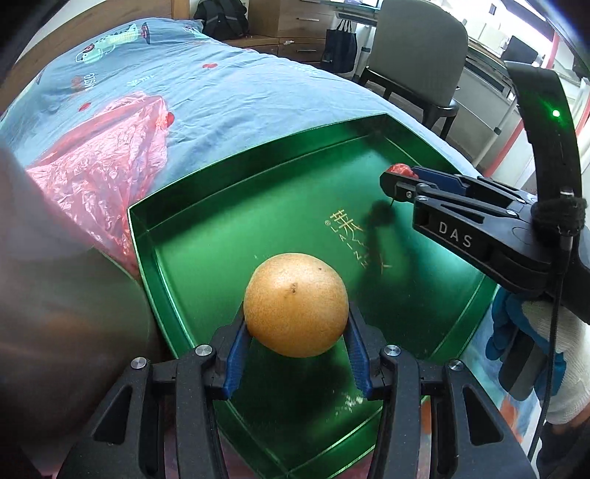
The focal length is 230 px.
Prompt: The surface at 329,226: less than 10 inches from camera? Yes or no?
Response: yes

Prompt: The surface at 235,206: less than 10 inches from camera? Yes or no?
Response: yes

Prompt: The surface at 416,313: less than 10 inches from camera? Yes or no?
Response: yes

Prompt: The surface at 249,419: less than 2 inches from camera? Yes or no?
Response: no

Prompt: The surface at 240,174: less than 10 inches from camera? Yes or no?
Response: yes

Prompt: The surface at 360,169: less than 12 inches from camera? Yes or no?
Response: yes

